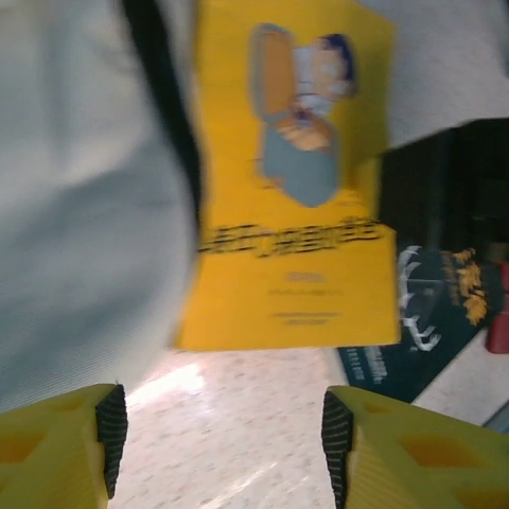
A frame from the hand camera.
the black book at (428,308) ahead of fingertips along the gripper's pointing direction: 204 mm
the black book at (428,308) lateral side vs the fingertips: right
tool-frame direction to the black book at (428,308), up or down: down
